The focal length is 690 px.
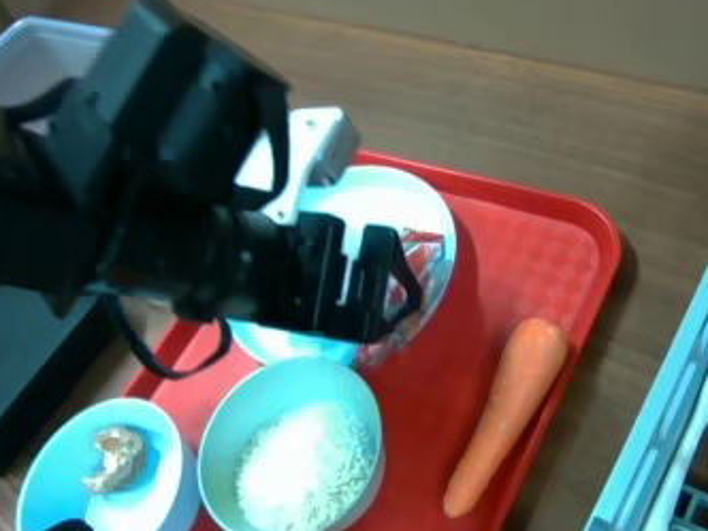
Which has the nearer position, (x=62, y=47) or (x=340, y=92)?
(x=340, y=92)

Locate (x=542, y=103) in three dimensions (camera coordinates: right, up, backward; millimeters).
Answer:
(159, 135, -572)

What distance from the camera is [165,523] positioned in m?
0.430

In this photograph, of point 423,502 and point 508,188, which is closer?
point 423,502

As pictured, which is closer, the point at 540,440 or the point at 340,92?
the point at 540,440

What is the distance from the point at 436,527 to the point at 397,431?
0.069 meters

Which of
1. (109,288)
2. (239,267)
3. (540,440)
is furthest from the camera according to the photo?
(540,440)

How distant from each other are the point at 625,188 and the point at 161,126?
34.7 centimetres

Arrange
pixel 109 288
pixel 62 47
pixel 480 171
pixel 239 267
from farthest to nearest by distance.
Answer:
1. pixel 62 47
2. pixel 480 171
3. pixel 239 267
4. pixel 109 288

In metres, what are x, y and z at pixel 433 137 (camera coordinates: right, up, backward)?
(0.070, 0.108, -0.592)

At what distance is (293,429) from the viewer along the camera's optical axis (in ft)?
1.519

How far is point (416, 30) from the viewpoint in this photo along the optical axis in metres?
0.671

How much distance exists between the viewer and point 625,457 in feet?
0.965

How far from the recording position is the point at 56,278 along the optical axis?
0.916ft

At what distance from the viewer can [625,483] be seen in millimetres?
289

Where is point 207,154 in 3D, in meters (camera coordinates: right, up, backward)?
(-0.058, 0.045, -0.292)

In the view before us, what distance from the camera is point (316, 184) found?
0.401 m

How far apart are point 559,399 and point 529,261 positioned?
0.376 ft

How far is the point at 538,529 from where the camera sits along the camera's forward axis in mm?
381

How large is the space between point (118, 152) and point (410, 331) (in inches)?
9.56

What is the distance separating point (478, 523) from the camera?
1.293ft

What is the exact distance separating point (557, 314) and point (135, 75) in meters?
0.302

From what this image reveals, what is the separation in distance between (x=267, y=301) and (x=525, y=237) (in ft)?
0.716
